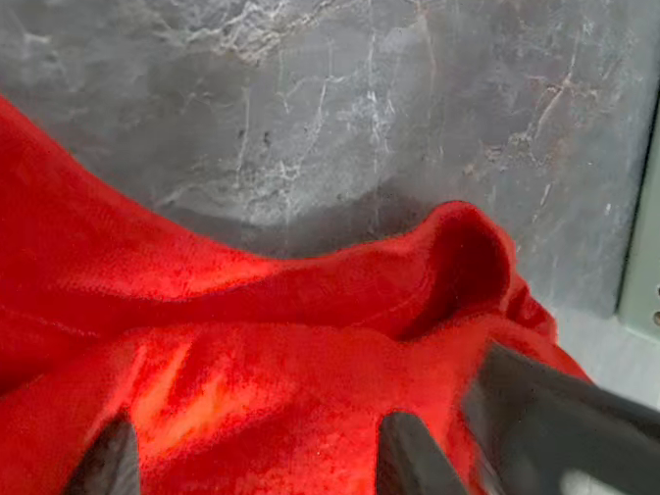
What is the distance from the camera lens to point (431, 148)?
0.573 feet

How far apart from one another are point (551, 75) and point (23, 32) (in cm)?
20.2

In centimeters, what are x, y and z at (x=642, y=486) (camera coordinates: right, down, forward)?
(5.6, 3.8, 14.0)

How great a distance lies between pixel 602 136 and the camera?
31.4 cm

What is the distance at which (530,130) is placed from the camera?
23.1 cm

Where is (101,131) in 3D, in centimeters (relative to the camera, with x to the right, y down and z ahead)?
(-3.2, -1.5, 8.9)

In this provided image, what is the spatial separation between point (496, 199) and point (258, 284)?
0.415 ft

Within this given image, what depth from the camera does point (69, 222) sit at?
3.21 inches

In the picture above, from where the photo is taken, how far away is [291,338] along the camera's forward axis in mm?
122

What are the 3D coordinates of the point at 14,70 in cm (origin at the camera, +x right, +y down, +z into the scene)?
(-3.9, -2.0, 7.5)

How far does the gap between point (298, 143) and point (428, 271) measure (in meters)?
0.05

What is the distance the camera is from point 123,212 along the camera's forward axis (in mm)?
88

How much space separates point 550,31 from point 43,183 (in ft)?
0.64

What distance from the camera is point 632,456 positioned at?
14.1cm

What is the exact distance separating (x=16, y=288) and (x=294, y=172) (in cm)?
6.0

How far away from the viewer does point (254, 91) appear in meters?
0.11

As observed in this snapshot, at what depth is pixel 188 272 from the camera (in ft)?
0.34
